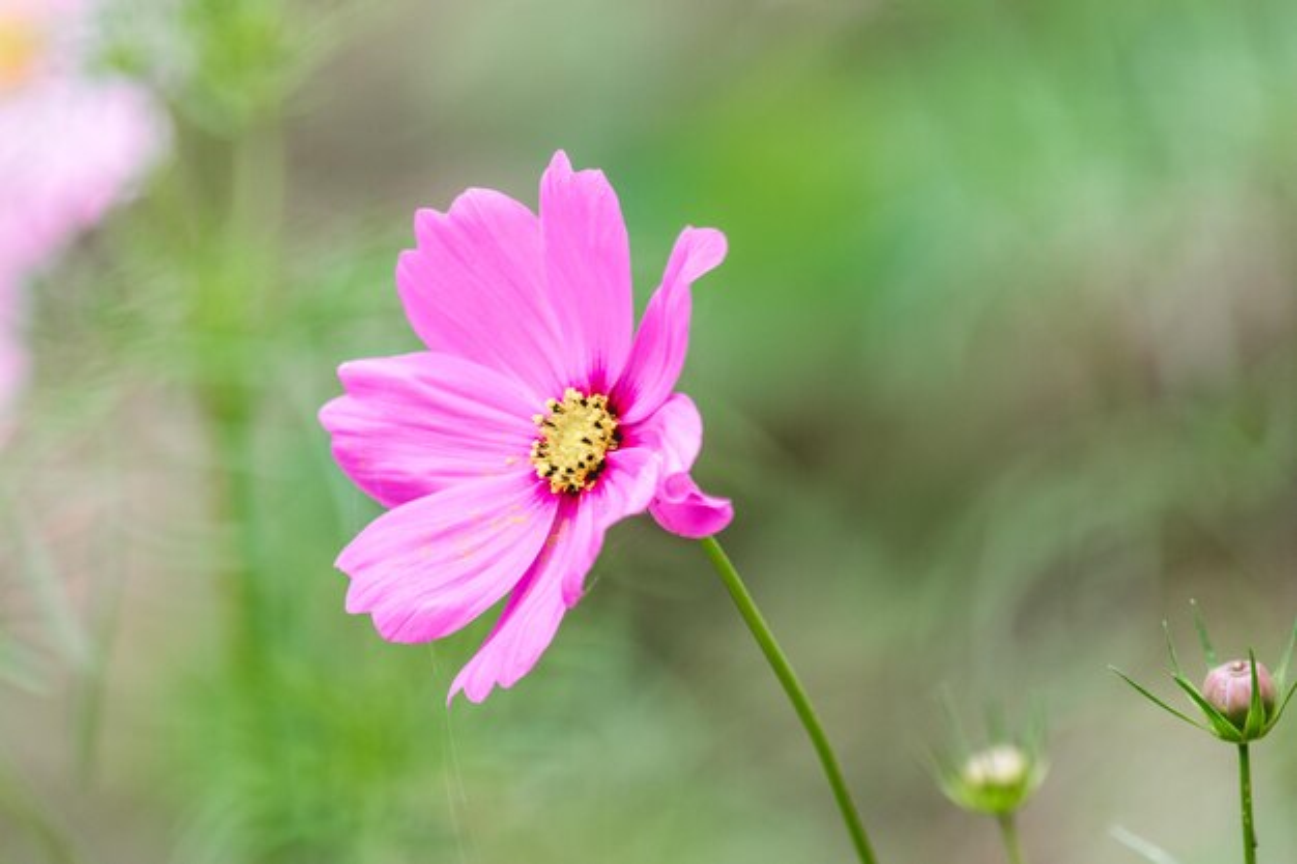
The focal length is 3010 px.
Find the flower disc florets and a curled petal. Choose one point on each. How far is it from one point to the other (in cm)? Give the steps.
Flower disc florets: at (574, 442), depth ~ 41.7 cm
Curled petal: at (587, 270), depth ~ 40.0 cm
Difference across the image ~ 2.3 cm
Depth difference = 41.7 - 40.0 = 1.7 cm
Total distance = sqrt(difference across the image**2 + depth difference**2) = sqrt(2.3**2 + 1.7**2) = 2.9 cm
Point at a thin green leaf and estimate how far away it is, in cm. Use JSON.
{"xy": [1159, 701], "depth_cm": 33.9}
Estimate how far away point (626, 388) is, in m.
0.414
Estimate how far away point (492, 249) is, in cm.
41.0
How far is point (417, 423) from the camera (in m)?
0.412
